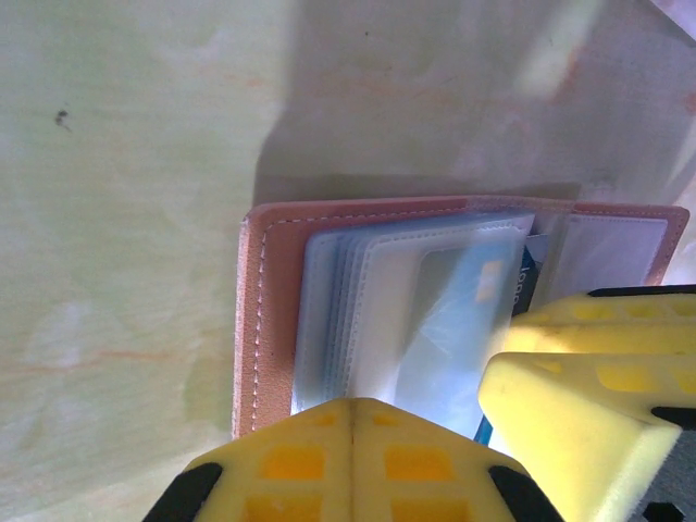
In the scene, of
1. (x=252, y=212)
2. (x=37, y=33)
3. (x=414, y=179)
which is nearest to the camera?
(x=37, y=33)

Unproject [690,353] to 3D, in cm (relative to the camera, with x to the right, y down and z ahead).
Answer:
(8.1, 2.2, 10.0)

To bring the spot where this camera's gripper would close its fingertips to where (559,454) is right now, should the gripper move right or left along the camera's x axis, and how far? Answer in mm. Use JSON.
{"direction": "right", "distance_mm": 43}

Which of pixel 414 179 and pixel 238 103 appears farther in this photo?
pixel 414 179

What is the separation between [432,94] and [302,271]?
0.155ft

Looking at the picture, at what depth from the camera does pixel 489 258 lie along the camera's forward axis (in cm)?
10.8

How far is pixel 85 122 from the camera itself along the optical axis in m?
0.058

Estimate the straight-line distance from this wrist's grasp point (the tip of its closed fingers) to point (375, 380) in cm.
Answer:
0.6

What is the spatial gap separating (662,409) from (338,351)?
0.061m

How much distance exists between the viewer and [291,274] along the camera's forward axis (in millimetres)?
80

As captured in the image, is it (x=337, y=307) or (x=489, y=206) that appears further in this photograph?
(x=489, y=206)

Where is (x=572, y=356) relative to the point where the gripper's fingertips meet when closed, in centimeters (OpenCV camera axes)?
(5.0, -0.8, 0.2)

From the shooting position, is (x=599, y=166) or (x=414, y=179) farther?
(x=599, y=166)

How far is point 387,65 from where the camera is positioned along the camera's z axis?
0.082 m

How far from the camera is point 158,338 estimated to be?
3.00 inches

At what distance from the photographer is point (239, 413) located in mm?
85

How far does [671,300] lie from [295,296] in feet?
0.347

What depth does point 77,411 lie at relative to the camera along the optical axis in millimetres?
73

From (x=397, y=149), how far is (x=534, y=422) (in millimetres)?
67

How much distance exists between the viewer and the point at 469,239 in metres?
0.100

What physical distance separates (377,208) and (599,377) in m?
0.059

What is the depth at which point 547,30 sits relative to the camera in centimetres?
10.4

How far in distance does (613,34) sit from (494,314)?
0.285 feet

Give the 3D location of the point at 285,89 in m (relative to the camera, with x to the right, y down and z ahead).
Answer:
(-0.011, -0.029, 0.073)

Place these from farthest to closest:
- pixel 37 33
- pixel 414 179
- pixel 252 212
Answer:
pixel 414 179 > pixel 252 212 > pixel 37 33

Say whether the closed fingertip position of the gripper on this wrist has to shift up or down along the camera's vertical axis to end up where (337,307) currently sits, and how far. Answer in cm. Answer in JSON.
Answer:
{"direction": "up", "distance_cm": 2.1}

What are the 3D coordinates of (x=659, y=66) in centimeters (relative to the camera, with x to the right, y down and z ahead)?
(10.4, -6.5, 14.1)
